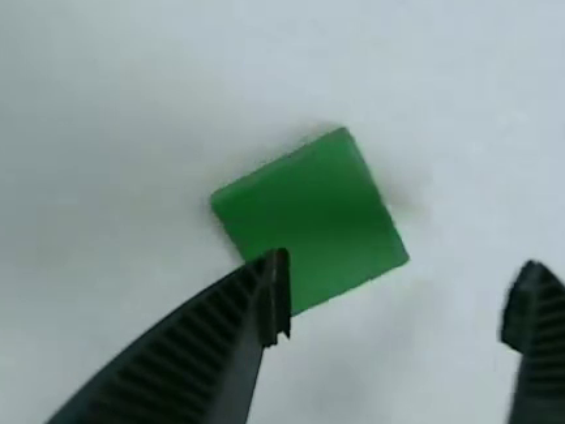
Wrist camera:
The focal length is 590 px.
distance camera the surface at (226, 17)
~5.3 inches.
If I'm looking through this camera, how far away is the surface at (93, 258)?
~5.9 inches.
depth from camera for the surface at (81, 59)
~5.3 inches.
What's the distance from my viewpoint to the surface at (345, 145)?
~5.6 inches.
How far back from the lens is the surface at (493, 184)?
~6.0 inches.
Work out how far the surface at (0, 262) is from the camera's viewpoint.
~5.9 inches.
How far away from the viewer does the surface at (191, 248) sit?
~6.0 inches.
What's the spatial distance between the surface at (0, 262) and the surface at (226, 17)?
~3.2 inches.
